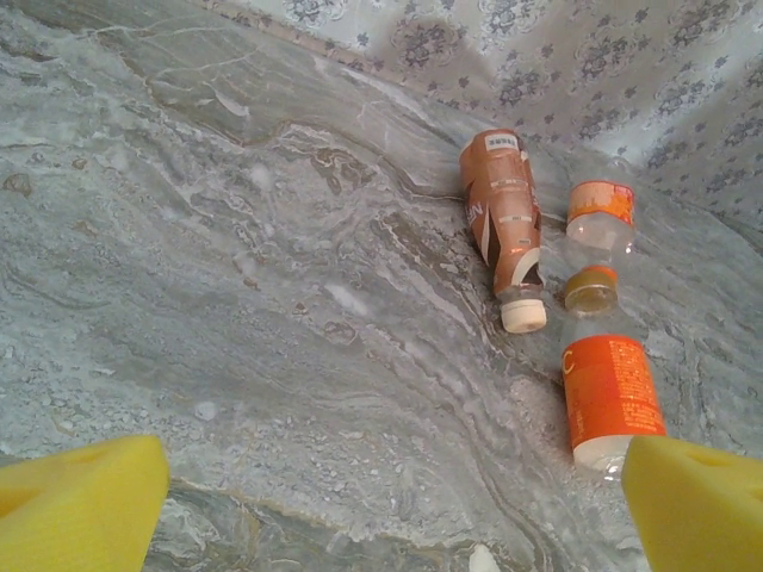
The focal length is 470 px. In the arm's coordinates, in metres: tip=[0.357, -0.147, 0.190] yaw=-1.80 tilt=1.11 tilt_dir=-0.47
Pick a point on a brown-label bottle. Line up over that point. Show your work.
Brown-label bottle: pixel (501, 215)
Spot straight below the gripper: (237, 544)
Offset right in the image ≈ 0.147 m
Offset up in the image ≈ 0.226 m
Image right, in the arm's axes = (cos(yaw), sin(yaw)) = (cos(-1.80), sin(-1.80)) = (-0.227, -0.974)
Image up, in the arm's axes = (-sin(yaw), cos(yaw)) = (0.974, -0.227)
Move = offset right × image right + offset up × image up = 0.147 × (-0.227, -0.974) + 0.226 × (0.974, -0.227) = (0.187, -0.194) m
New position = tip + move = (0.357, -0.147) + (0.187, -0.194) = (0.544, -0.341) m
Distance to move = √(0.187² + (-0.194)²) = 0.269 m
Lined up to begin with (within 0.02 m)? 0.269 ≥ 0.02, so no
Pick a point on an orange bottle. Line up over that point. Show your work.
Orange bottle: pixel (609, 387)
Spot straight below the gripper: (237, 544)
Offset right in the image ≈ 0.212 m
Offset up in the image ≈ 0.096 m
Image right, in the arm's axes = (cos(yaw), sin(yaw)) = (cos(-1.80), sin(-1.80)) = (-0.227, -0.974)
Image up, in the arm's axes = (-sin(yaw), cos(yaw)) = (0.974, -0.227)
Move = offset right × image right + offset up × image up = 0.212 × (-0.227, -0.974) + 0.096 × (0.974, -0.227) = (0.045, -0.228) m
New position = tip + move = (0.357, -0.147) + (0.045, -0.228) = (0.402, -0.375) m
Distance to move = √(0.045² + (-0.228)²) = 0.232 m
Lined up to begin with (within 0.02 m)? 0.232 ≥ 0.02, so no
